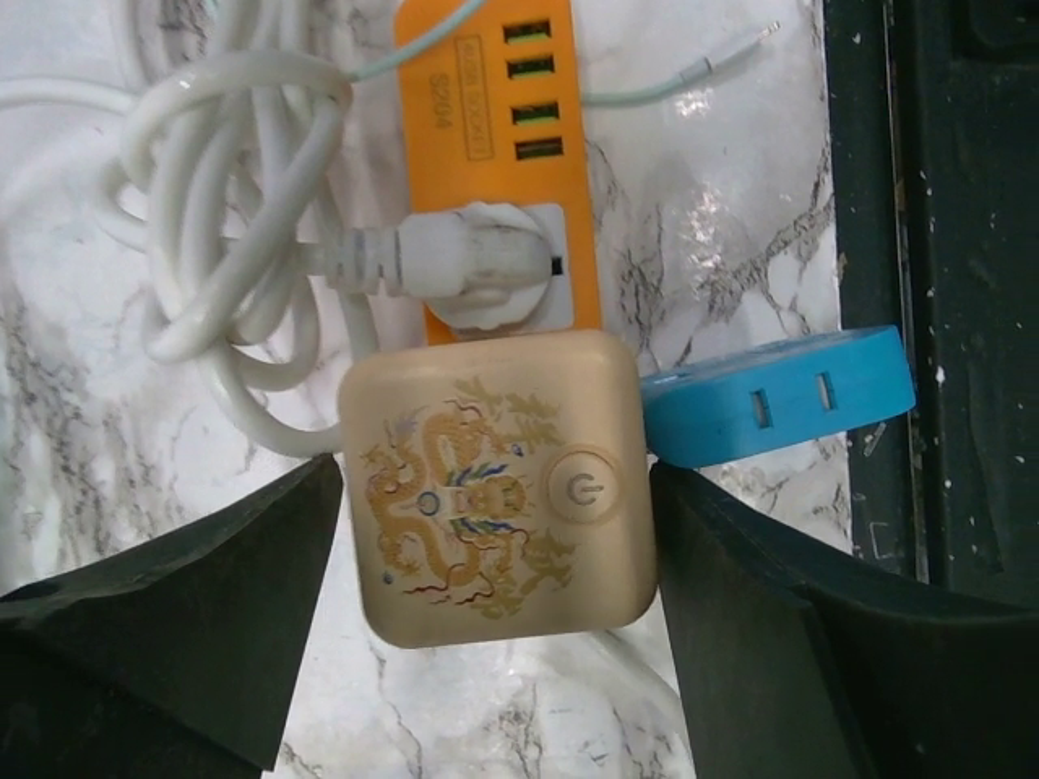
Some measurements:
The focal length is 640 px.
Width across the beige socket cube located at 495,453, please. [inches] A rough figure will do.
Around 2 inches.
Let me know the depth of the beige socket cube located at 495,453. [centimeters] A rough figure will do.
Around 12 centimeters.
